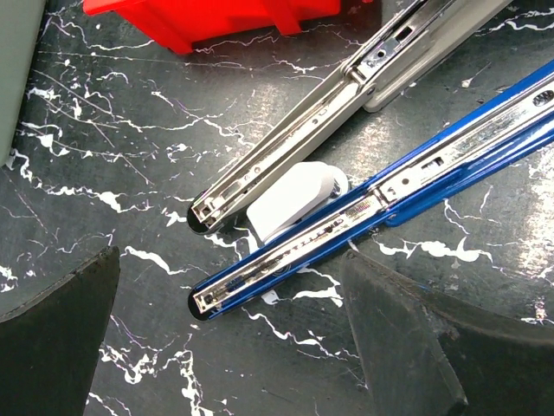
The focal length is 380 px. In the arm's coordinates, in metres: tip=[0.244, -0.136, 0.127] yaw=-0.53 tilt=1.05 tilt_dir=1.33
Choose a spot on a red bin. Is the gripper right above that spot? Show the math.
Red bin: at (180, 22)
Where the gripper would land: (293, 254)
Error right in the picture ≈ -0.076 m
Error up in the picture ≈ 0.165 m
Picture right, in the arm's axes = (cos(yaw), sin(yaw)) = (cos(-0.53), sin(-0.53)) = (0.863, -0.506)
Picture up, in the arm's axes = (-sin(yaw), cos(yaw)) = (0.506, 0.863)
Move = error right * picture right + error up * picture up = -0.076 * (0.863, -0.506) + 0.165 * (0.506, 0.863) = (0.018, 0.181) m
Target = tip + move = (0.244, -0.136) + (0.018, 0.181) = (0.262, 0.045) m
Distance to move = sqrt(0.018^2 + 0.181^2) = 0.182 m
Lined up (within 0.02 m)? 0.182 >= 0.02, so no
